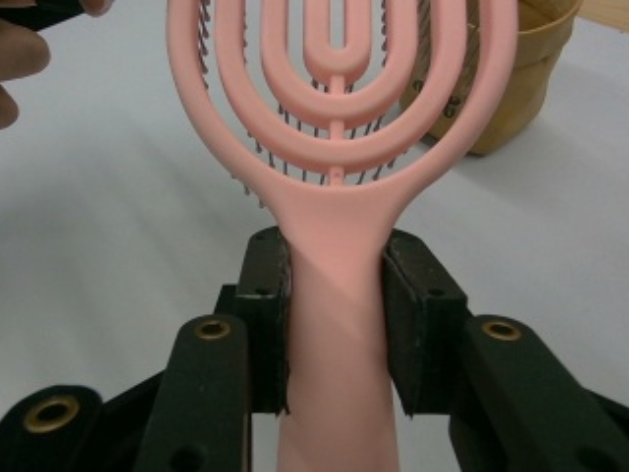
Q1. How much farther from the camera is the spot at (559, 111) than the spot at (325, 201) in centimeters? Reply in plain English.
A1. About 18.6cm.

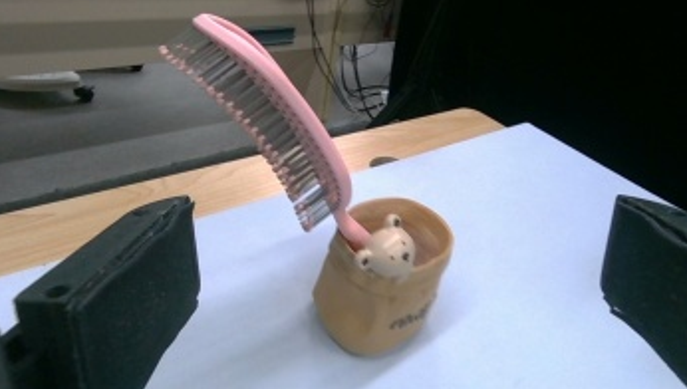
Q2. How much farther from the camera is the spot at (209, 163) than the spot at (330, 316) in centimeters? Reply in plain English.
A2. About 120.3cm.

